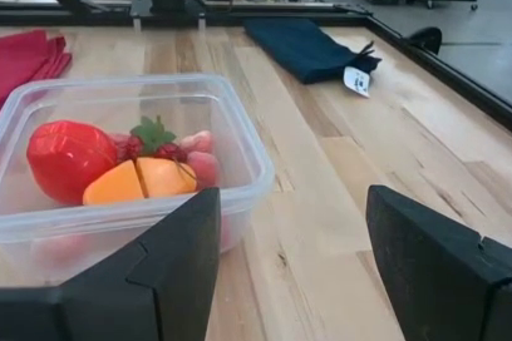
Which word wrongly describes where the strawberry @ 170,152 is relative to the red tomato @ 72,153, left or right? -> Left
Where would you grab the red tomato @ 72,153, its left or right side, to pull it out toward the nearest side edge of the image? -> Left
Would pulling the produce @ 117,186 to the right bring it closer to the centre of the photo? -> Yes
